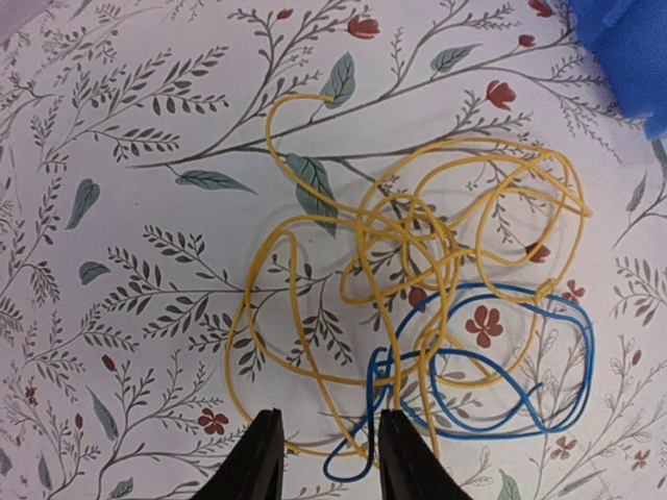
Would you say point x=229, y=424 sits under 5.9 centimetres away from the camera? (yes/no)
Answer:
No
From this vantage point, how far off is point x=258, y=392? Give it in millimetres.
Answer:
143 millimetres
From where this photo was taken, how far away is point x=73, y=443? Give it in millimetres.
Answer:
151 millimetres
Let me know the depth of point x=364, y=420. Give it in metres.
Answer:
0.137 metres
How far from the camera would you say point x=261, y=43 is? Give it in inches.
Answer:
6.2 inches
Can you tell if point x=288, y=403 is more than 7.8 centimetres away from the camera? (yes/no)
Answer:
Yes
